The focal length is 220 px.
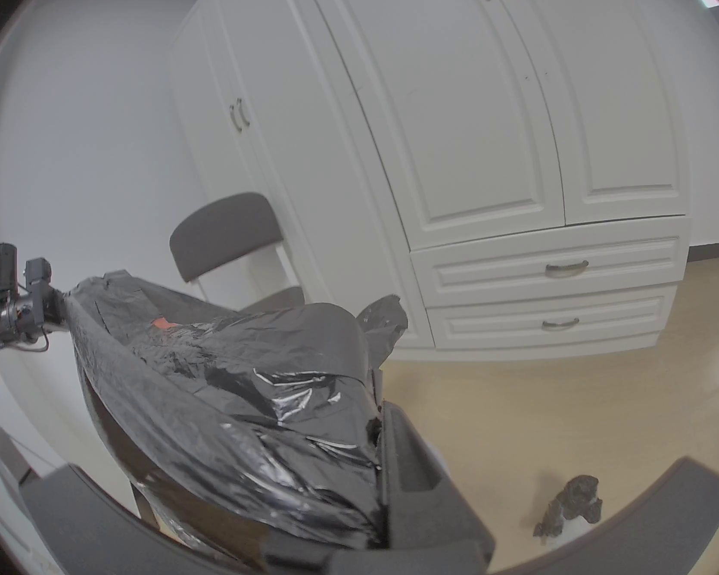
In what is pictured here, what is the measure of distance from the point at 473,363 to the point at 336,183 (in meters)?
0.736

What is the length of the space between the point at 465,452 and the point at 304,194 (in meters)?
0.858

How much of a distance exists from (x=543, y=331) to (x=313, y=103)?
2.992 ft

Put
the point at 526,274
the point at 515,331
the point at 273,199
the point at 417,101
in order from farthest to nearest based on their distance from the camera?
1. the point at 273,199
2. the point at 515,331
3. the point at 526,274
4. the point at 417,101

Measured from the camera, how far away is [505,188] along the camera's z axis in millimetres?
417

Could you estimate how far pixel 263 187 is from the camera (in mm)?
705

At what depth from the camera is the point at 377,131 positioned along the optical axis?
47.4 centimetres

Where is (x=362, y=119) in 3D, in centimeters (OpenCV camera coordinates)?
(0.4, -41.2, 47.0)

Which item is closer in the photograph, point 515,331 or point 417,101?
point 417,101

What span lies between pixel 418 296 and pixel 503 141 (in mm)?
467

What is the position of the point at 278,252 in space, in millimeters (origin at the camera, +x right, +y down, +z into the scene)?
(-275, -119, 737)

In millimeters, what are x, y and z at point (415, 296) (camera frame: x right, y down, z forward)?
(171, 29, 668)

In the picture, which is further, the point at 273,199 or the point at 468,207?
the point at 273,199

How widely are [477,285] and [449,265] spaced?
9.6cm

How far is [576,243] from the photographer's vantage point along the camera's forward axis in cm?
37.7

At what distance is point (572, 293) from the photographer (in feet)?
1.418

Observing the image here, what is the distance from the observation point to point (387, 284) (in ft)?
2.266

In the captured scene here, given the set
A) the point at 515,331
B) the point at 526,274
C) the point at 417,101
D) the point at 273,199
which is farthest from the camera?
the point at 273,199

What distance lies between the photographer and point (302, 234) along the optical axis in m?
0.738

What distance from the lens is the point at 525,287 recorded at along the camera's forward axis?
490mm

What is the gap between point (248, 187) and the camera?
732 millimetres

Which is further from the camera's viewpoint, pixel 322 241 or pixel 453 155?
pixel 322 241

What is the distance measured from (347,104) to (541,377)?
94.9 centimetres
